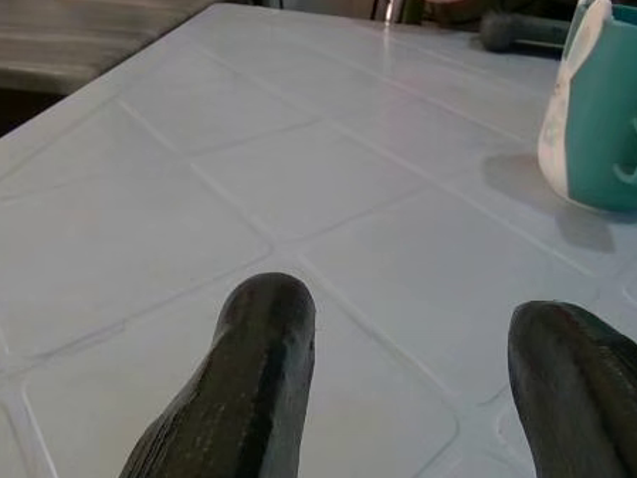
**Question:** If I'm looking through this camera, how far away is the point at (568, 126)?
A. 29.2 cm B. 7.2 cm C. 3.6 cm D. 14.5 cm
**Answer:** A

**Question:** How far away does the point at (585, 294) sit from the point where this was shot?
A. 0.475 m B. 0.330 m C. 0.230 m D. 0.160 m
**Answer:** C

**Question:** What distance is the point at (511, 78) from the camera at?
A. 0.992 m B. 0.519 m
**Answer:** B

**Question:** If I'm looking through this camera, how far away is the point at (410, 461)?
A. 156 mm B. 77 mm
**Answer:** A

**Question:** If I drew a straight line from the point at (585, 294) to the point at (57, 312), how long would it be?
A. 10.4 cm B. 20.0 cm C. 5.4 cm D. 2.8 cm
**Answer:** B

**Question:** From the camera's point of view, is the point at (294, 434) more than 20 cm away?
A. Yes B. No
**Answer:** B

